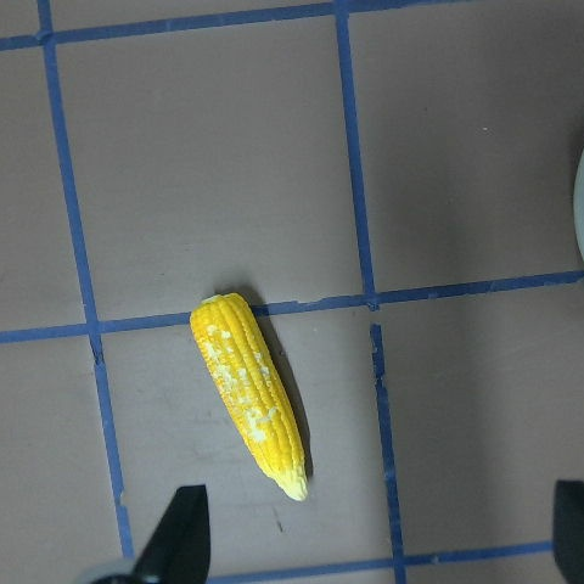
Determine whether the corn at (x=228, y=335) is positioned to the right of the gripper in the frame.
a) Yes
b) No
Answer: b
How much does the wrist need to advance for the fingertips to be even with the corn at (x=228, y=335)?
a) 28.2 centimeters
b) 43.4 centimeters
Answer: a
